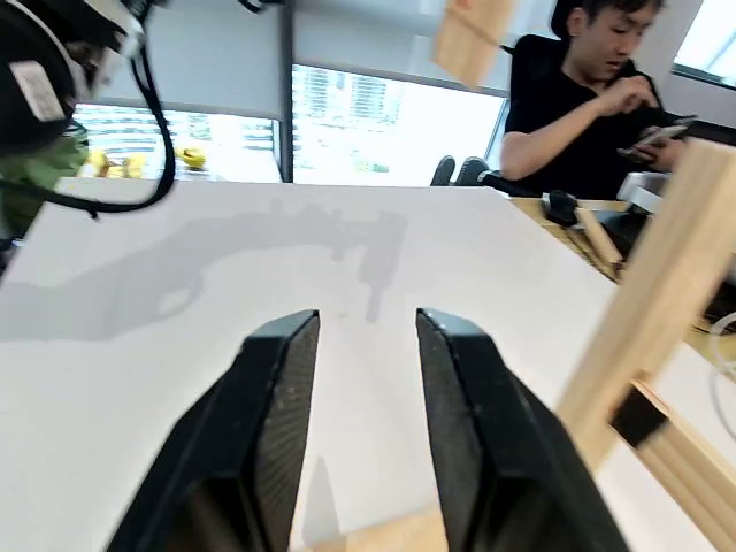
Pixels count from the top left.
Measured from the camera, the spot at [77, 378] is 0.26 m away.
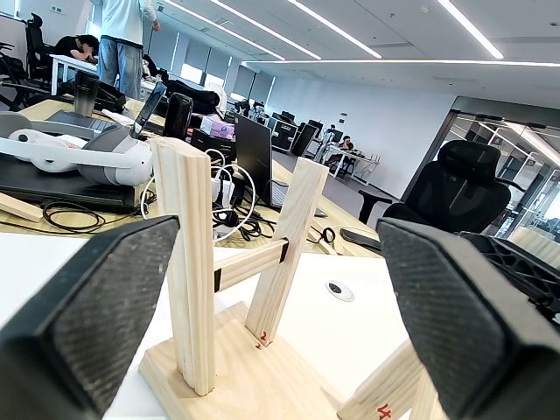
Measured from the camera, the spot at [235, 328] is 0.31 m away.
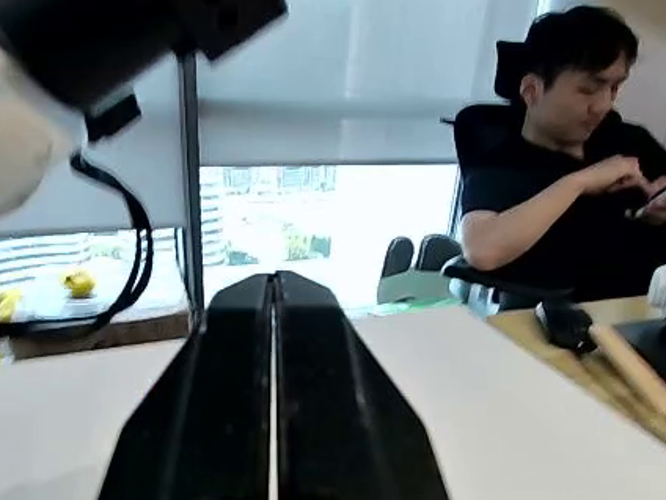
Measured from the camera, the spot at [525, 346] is 0.63 m away.
